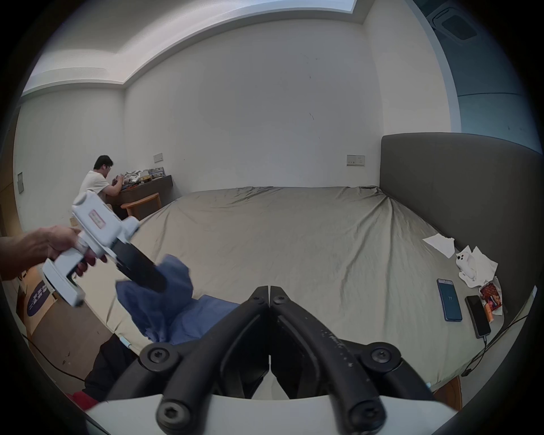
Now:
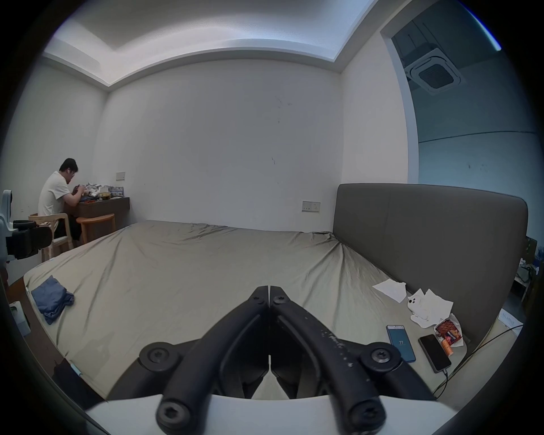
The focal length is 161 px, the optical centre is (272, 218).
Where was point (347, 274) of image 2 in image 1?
[398, 226]
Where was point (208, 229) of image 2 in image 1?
[254, 191]
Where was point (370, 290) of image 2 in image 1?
[420, 243]
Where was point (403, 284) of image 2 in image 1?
[451, 239]
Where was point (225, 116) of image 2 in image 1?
[253, 80]
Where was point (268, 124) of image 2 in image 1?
[299, 80]
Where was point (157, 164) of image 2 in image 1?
[193, 138]
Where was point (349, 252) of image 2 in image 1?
[397, 205]
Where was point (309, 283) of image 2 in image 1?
[361, 234]
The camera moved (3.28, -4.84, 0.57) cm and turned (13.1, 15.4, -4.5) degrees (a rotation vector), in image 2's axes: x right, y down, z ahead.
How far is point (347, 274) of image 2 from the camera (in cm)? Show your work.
Same point in image 1: (398, 226)
Lens distortion: too large to triangulate
Depth ≈ 74.6 cm
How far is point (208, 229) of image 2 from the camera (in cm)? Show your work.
Same point in image 1: (254, 191)
Lens distortion: small
Corrected for the turn = (254, 191) rotated by (-13.1, -15.4, 4.5) degrees = (209, 225)
Parallax in y = 225 − 229 = -4 px, too small to triangulate
Depth ≈ 133.2 cm
